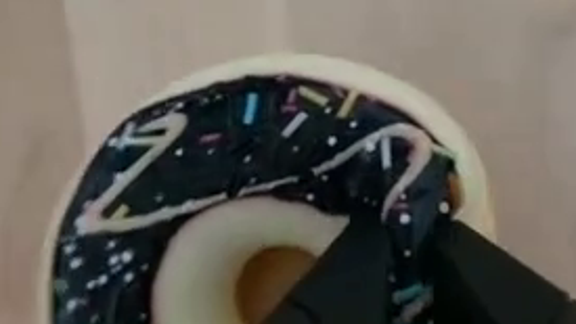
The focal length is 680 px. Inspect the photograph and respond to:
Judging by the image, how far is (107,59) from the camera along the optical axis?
0.14 meters

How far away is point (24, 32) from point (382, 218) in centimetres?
9.0

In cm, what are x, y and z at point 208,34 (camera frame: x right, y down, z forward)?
(-1.6, -2.6, 14.2)

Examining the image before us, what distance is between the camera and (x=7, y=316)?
0.14m

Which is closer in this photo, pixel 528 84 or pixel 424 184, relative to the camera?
pixel 424 184

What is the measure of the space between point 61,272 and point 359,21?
7.4cm

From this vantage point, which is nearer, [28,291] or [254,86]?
[254,86]

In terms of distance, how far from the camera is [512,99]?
0.14 m

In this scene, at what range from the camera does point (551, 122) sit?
0.440ft

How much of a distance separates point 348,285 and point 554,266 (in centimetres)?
6.9

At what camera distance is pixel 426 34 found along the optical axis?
138 mm

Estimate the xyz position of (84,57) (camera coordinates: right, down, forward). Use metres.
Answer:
(-0.042, -0.022, 0.143)

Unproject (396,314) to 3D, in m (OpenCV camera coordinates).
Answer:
(0.015, 0.021, 0.096)

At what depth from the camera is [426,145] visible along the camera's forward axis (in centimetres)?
9.7

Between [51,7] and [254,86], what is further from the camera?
[51,7]

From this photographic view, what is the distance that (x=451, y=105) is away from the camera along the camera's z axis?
136 mm

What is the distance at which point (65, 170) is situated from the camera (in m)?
0.14

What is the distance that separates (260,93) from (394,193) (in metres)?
0.03

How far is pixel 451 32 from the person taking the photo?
13.8cm

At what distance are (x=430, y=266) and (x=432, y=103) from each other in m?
0.04

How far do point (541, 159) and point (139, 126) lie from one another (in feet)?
0.26
